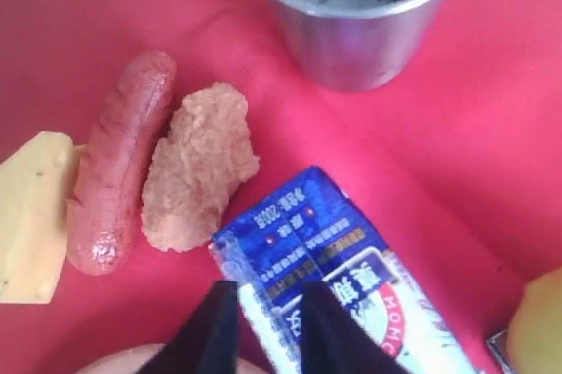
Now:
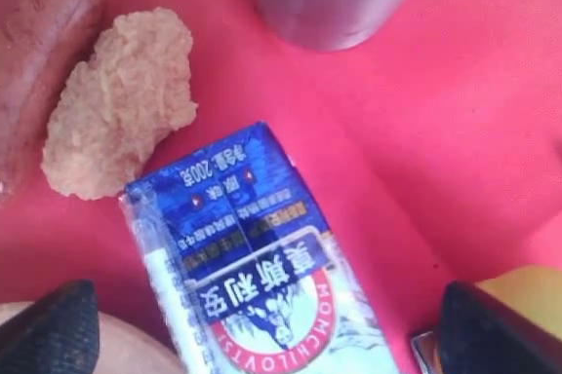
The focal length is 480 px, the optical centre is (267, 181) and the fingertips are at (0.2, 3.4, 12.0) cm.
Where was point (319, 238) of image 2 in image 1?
[380, 257]
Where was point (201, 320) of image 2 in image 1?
[290, 340]
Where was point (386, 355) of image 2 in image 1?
[457, 352]
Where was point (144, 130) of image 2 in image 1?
[219, 187]
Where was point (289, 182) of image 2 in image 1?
[346, 212]
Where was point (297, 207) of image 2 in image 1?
[356, 233]
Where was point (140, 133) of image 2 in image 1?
[217, 190]
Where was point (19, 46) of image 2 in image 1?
[112, 135]
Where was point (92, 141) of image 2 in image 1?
[179, 203]
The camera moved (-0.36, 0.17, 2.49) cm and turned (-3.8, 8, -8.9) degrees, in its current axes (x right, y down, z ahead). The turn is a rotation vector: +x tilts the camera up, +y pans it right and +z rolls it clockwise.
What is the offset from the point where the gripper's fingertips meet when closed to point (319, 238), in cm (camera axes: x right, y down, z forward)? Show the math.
Same point in image 1: (380, 257)
Lens distortion: small
With the camera's turn undone = (380, 257) rotated by (3.8, -8, 8.9) degrees = (300, 234)
Shift in x = 300 − 319 = -19 px
Pixels from centre = 300 − 267 = 33 px
Depth = (focal length × move right − pixels from centre × move ahead) ÷ shift = (480 × (-0.36) − 33 × 2.49) ÷ (-19) = (-172.8 − 82.17) ÷ (-19) = -254.97 ÷ (-19) = 13.4 cm
Right of the camera = (x − centre x) × depth ÷ focal length = (319 − 267) × 13.4 ÷ 480 = 1.5 cm
Down from the camera = (y − centre y) × depth ÷ focal length = (238 − 181) × 13.4 ÷ 480 = 1.6 cm
Offset = (right, down, depth) − fingertips = (1.5, 1.6, 13.4) − (0.2, 3.4, 12.0) = (1.3, -1.8, 1.4) cm
Between the fingers? no
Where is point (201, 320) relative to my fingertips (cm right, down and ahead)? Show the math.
Same point in image 1: (290, 340)
Lens distortion: small
With the camera's turn undone = (290, 340) rotated by (3.8, -8, 8.9) degrees = (201, 303)
Shift in y = 303 − 320 = -17 px
Pixels from centre = 303 − 181 = 122 px
Depth = (focal length × move down − pixels from centre × move ahead) ÷ shift = (480 × 0.17 − 122 × 2.49) ÷ (-17) = (81.6 − 303.78) ÷ (-17) = -222.18 ÷ (-17) = 13.1 cm
Right of the camera = (x − centre x) × depth ÷ focal length = (201 − 267) × 13.1 ÷ 480 = -1.8 cm
Down from the camera = (y − centre y) × depth ÷ focal length = (320 − 181) × 13.1 ÷ 480 = 3.8 cm
Offset = (right, down, depth) − fingertips = (-1.8, 3.8, 13.1) − (0.2, 3.4, 12.0) = (-2.0, 0.4, 1.1) cm
Between the fingers? maybe
